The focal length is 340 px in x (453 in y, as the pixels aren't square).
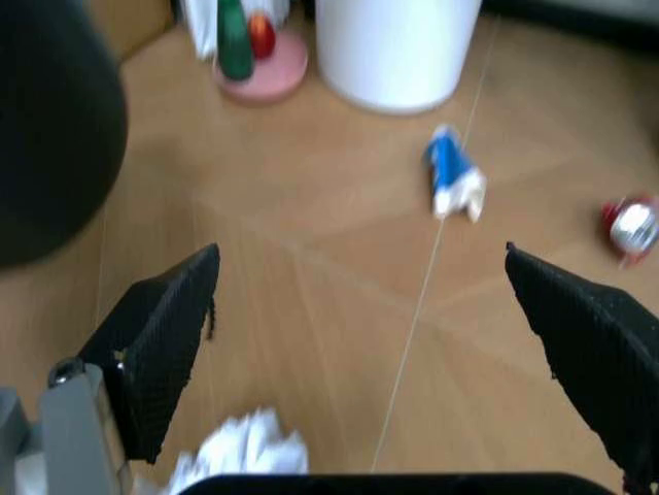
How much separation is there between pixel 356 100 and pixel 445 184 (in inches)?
10.43

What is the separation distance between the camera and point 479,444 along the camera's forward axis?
380 mm

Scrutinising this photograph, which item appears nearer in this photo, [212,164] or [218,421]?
[218,421]

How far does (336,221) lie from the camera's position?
1.808 feet

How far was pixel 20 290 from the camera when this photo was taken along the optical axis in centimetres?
47.8

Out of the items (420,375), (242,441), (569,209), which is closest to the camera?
(242,441)

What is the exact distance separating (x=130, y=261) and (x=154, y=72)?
1.447 ft

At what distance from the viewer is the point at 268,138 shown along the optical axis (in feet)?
2.16

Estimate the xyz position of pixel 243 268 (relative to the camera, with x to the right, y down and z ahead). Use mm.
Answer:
(-125, 22, 501)

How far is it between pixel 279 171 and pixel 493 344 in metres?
0.41

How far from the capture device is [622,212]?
0.50 m

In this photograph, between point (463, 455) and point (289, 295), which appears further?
point (289, 295)

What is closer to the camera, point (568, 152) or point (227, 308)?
point (227, 308)

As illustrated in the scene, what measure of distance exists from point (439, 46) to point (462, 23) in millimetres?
56

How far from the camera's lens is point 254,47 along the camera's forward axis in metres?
0.75

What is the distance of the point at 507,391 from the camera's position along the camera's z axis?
0.41 m

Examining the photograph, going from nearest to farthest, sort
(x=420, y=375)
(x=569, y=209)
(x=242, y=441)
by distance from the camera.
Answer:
(x=242, y=441) < (x=420, y=375) < (x=569, y=209)

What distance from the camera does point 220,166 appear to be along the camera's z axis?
0.62 metres

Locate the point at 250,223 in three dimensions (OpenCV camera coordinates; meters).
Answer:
(-0.124, -0.032, 0.547)

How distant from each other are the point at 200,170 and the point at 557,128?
0.73 meters

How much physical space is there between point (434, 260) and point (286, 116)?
0.38m

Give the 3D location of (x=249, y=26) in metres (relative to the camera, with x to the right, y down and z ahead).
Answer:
(-0.169, -0.370, 0.730)

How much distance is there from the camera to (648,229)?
47.6cm
